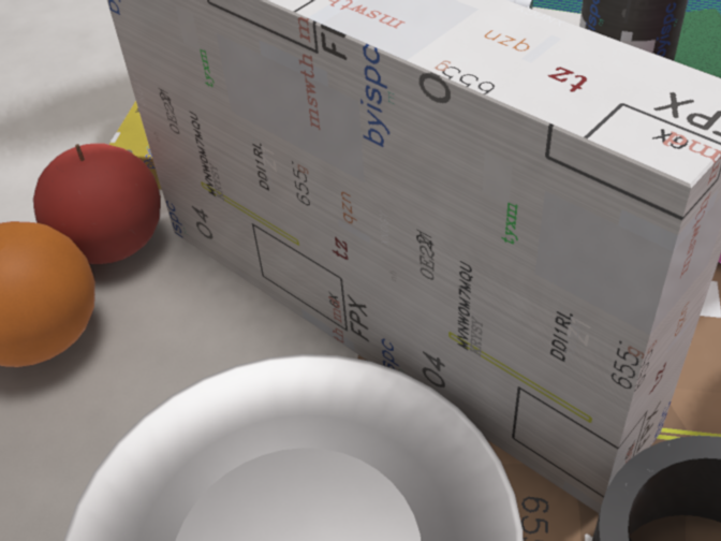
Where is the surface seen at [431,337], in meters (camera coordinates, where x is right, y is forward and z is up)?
(0.033, 0.409, -0.031)

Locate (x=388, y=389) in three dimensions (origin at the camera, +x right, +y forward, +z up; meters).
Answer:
(0.014, 0.430, -0.058)

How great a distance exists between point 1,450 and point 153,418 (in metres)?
0.09

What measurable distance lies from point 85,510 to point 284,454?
9.3 centimetres

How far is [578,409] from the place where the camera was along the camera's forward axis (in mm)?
363

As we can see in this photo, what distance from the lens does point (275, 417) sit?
43.4 centimetres

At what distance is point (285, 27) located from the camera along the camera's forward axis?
0.35 m

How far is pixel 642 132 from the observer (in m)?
0.28

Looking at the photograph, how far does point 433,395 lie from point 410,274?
67mm

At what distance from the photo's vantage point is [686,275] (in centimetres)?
30.8

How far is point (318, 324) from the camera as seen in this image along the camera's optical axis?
1.582 feet

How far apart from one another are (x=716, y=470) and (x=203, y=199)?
11.44 inches

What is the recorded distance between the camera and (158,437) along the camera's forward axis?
0.42m

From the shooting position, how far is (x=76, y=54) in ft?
2.27

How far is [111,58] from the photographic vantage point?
686 mm

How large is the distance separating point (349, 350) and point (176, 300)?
0.11 meters

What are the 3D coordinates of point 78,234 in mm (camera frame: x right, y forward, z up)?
(-154, 488, 20)

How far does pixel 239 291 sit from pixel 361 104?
0.639 feet
